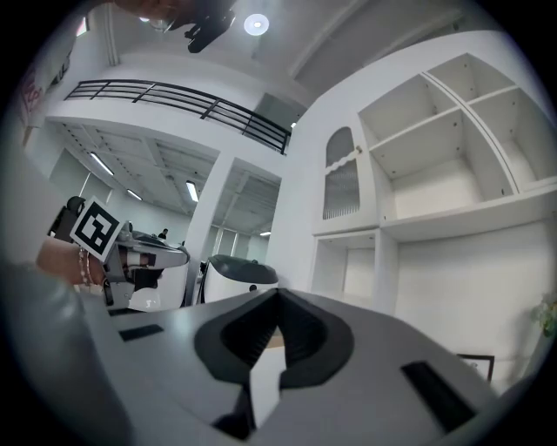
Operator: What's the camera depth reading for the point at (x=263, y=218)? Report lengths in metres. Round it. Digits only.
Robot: 4.8
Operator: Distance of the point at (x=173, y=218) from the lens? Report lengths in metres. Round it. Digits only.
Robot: 5.0
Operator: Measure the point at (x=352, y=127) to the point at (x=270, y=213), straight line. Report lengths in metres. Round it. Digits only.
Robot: 3.9
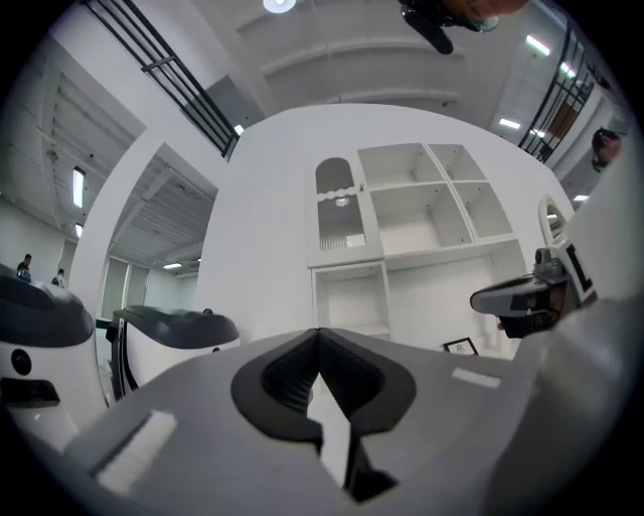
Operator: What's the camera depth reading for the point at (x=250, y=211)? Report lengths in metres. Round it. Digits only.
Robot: 1.2
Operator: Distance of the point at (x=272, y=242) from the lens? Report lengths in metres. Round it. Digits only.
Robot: 1.0
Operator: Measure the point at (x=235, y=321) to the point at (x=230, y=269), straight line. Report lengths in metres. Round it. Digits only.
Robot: 0.4
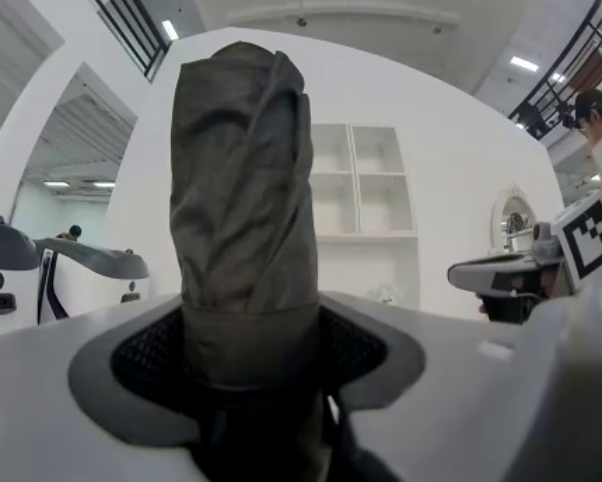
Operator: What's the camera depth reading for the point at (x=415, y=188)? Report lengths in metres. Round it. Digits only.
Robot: 1.3
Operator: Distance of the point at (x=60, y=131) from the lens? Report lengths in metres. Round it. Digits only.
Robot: 1.5
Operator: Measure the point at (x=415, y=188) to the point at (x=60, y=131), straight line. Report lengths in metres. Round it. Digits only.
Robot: 4.3
